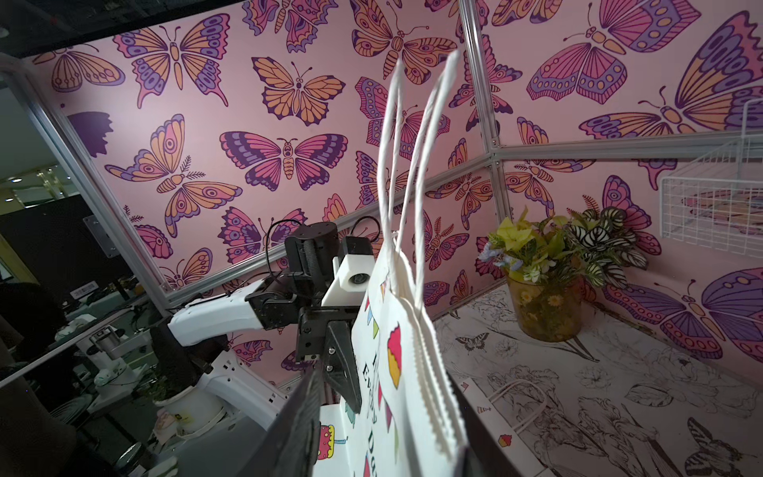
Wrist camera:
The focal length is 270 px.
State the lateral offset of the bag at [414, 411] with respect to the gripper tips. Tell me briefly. 1.1 centimeters right, roughly.
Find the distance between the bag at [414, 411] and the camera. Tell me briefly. I'd say 7.9 centimeters.
